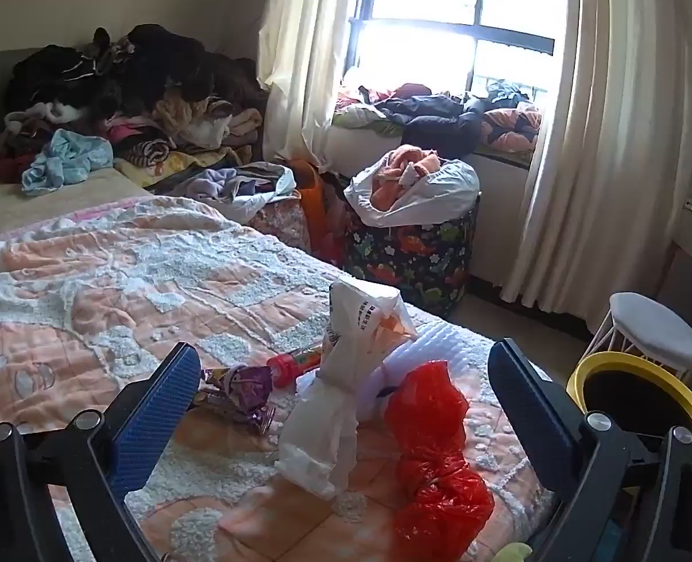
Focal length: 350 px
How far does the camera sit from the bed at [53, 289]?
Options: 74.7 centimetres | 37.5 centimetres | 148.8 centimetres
37.5 centimetres
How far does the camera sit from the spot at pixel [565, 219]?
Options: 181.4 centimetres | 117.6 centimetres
117.6 centimetres
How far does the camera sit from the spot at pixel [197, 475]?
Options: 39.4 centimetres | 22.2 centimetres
22.2 centimetres
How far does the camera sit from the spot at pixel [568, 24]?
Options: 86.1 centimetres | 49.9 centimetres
86.1 centimetres
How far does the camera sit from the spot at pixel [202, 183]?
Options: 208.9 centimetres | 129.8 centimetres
129.8 centimetres
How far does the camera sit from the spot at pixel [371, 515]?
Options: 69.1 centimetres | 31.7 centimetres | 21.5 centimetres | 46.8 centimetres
21.5 centimetres
